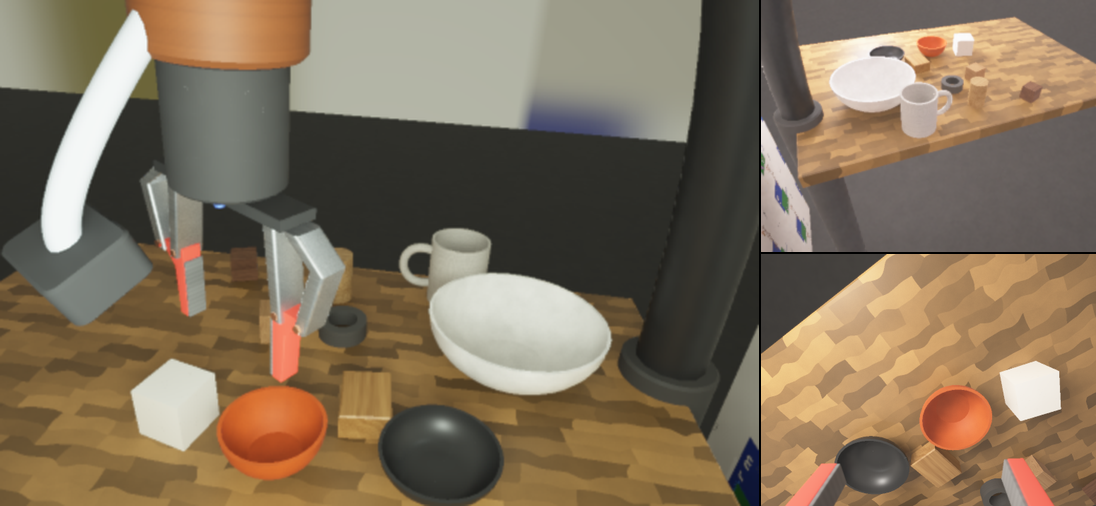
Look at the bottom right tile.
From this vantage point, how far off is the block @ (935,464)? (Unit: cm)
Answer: 24.4
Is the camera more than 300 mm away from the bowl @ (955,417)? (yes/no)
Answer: no
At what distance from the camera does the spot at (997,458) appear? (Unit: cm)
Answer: 27.3
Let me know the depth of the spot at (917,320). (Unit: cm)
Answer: 21.3
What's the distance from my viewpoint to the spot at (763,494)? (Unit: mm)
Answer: 294
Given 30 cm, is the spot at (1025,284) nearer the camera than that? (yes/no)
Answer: yes
